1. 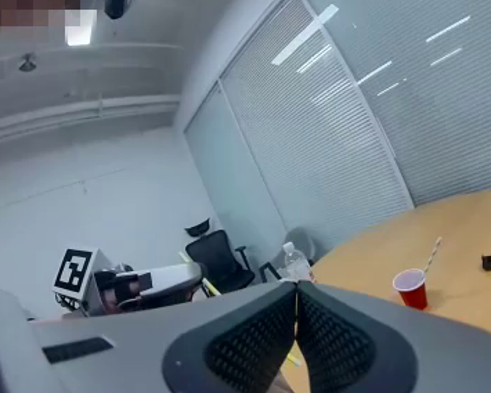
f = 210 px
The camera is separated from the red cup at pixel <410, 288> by 351 mm.
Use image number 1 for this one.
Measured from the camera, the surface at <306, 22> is 1077 mm away.
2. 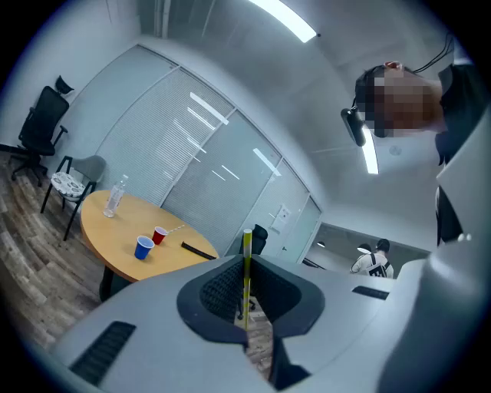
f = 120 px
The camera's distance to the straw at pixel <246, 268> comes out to 102 mm.
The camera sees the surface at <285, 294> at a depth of 63 mm.
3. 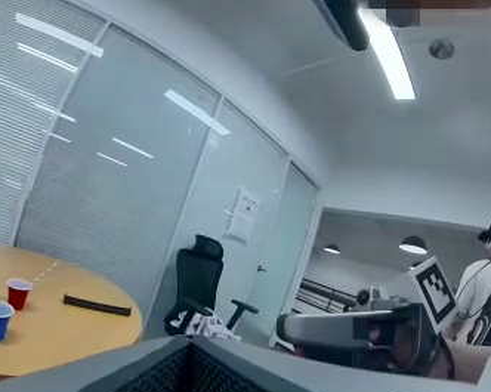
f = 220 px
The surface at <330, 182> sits 3370 mm from the camera.
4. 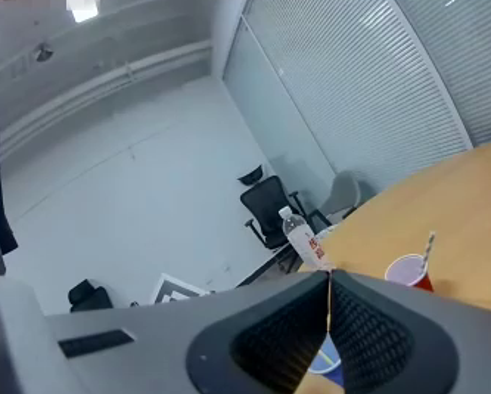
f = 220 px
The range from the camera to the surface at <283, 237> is 2362 mm.
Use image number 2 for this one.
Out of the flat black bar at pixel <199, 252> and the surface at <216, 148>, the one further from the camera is the surface at <216, 148>.
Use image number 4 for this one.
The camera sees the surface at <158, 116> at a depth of 2797 mm.
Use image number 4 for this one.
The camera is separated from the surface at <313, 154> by 1820 mm.
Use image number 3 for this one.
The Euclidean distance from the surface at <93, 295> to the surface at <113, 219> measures 696 mm.
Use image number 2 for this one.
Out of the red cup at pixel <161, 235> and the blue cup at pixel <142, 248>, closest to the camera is the blue cup.
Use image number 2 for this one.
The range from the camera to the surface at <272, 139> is 1805 mm.
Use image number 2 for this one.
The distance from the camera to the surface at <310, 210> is 2471 mm.
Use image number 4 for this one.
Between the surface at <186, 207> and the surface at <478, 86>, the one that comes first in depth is the surface at <478, 86>.
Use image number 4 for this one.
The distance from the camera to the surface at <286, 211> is 568 mm.
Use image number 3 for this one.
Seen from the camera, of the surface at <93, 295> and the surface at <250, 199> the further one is the surface at <250, 199>.
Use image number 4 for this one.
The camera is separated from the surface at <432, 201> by 492 mm.
